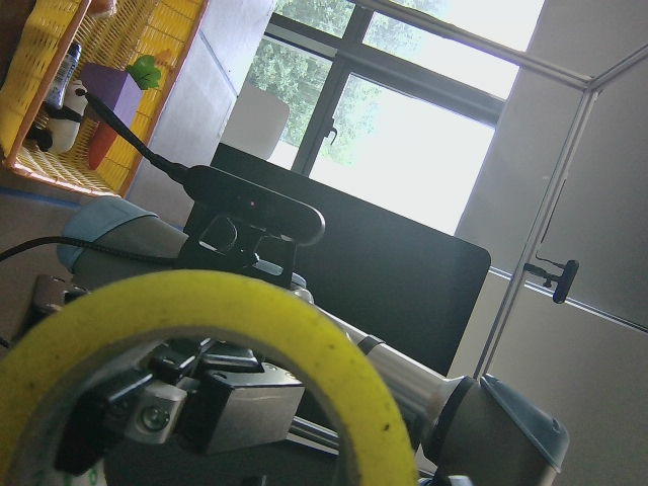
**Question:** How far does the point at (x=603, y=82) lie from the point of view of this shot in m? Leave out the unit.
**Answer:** 1.20

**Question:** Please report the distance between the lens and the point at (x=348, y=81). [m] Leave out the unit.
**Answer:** 2.66

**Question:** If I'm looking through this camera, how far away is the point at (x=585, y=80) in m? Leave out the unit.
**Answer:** 1.26

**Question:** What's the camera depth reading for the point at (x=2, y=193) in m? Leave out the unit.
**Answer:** 0.59

